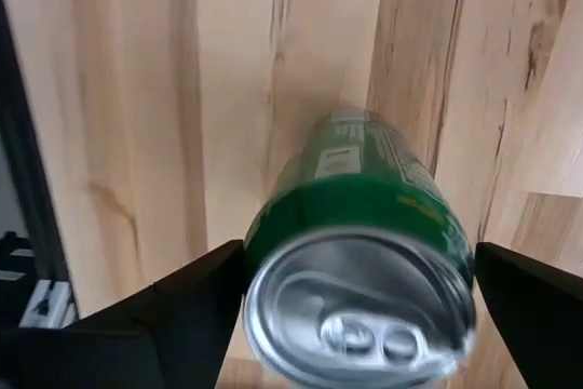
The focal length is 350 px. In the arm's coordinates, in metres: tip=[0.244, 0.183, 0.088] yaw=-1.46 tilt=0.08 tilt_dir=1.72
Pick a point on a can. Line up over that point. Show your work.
Can: pixel (358, 312)
Where the gripper would land: (369, 254)
Error right in the picture ≈ -0.003 m
Error up in the picture ≈ 0.001 m
Picture right, in the arm's axes = (cos(yaw), sin(yaw)) = (cos(-1.46), sin(-1.46)) = (0.111, -0.994)
Picture up, in the arm's axes = (-sin(yaw), cos(yaw)) = (0.994, 0.111)
Move = error right · picture right + error up · picture up = -0.003 · (0.111, -0.994) + 0.001 · (0.994, 0.111) = (0.001, 0.003) m
Goal = tip + move = (0.244, 0.183) + (0.001, 0.003) = (0.245, 0.186) m
Distance to move = √(0.001² + 0.003²) = 0.003 m
Lined up before moving (within 0.02 m)? 0.003 < 0.02, so yes
